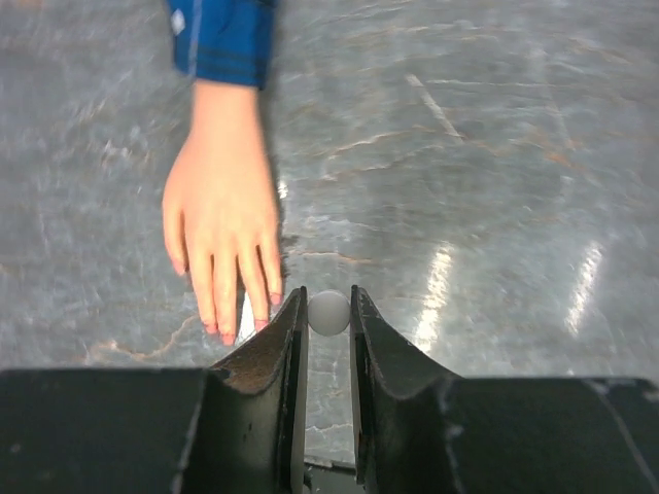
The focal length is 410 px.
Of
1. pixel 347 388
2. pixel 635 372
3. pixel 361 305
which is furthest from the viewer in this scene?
pixel 635 372

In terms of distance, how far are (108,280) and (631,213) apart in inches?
17.16

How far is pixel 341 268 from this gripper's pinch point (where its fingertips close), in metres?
0.18

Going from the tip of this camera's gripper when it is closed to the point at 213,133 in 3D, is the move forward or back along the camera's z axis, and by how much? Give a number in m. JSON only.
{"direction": "forward", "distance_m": 0.131}

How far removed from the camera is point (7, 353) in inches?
13.57

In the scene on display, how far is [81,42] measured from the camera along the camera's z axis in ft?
1.02

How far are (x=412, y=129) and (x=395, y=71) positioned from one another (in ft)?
0.15

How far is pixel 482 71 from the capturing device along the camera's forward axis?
1.024ft

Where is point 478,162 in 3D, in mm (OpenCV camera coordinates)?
(114, -69, 321)

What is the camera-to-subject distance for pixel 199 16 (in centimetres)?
24.7

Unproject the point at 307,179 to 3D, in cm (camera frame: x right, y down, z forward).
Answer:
(-2.2, -5.5, 32.4)

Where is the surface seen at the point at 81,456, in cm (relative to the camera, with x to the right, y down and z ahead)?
(-1.9, 1.6, 3.0)

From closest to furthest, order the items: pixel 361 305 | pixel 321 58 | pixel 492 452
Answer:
pixel 492 452 < pixel 361 305 < pixel 321 58

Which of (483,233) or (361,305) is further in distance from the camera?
(483,233)

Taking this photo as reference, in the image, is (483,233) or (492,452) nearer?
(492,452)

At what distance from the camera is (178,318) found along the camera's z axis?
0.34m

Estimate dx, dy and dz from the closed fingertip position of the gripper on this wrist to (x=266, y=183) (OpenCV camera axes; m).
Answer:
(-0.049, -0.066, 0.149)

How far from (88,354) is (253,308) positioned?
0.509ft

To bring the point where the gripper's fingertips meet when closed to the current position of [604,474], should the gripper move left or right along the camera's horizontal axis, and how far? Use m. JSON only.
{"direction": "right", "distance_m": 0.022}

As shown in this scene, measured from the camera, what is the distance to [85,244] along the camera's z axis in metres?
0.33

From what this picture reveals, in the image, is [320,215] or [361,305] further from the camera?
[320,215]

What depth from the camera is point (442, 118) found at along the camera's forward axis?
0.32m

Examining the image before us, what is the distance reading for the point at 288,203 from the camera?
12.84 inches

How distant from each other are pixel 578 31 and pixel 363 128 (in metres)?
0.18

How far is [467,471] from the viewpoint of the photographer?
3.0cm

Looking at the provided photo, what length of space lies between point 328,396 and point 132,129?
1.016 feet

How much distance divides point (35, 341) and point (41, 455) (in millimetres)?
397
